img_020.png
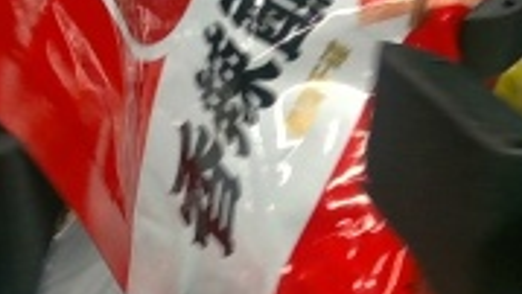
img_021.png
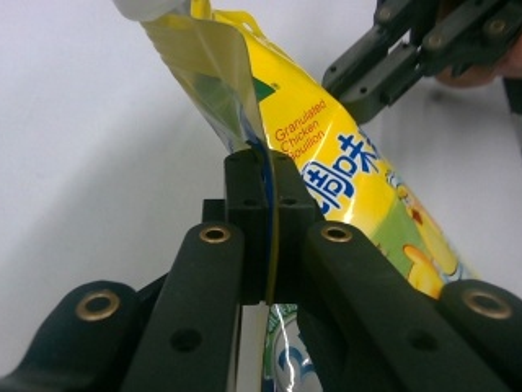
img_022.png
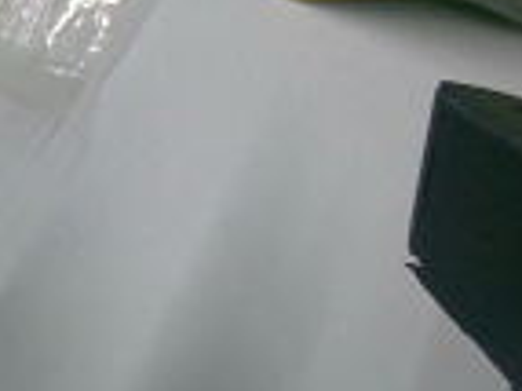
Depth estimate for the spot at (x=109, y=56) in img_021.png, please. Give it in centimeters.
24.6
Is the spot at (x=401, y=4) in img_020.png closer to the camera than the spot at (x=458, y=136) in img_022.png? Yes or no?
no
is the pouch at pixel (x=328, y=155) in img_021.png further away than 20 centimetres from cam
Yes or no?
no
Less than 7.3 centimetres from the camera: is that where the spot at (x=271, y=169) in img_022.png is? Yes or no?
no
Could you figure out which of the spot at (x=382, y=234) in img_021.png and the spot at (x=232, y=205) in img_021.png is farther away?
spot at (x=382, y=234) in img_021.png
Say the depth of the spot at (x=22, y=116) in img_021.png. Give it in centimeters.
19.6
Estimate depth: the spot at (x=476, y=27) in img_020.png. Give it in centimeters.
16.8
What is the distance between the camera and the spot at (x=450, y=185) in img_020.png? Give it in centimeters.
9.3
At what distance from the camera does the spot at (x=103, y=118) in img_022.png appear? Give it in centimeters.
14.6
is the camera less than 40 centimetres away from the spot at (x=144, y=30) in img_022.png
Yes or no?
yes
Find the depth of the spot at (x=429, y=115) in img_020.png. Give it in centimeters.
9.6
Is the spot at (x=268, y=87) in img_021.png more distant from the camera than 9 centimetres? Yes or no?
yes
